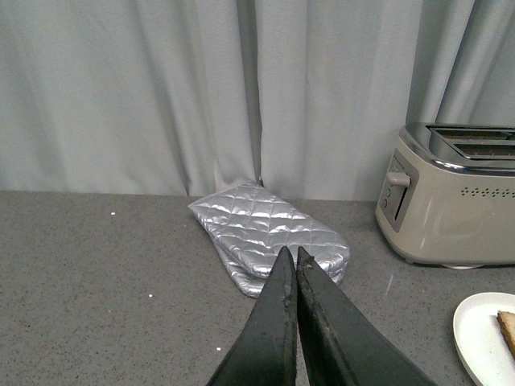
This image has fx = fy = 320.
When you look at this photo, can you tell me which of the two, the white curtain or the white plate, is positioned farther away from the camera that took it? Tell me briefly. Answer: Farther: the white curtain
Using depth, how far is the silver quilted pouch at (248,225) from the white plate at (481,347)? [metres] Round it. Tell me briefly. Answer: About 0.35 meters.
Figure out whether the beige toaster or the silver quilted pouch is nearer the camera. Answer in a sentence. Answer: It looks like the beige toaster is nearer.
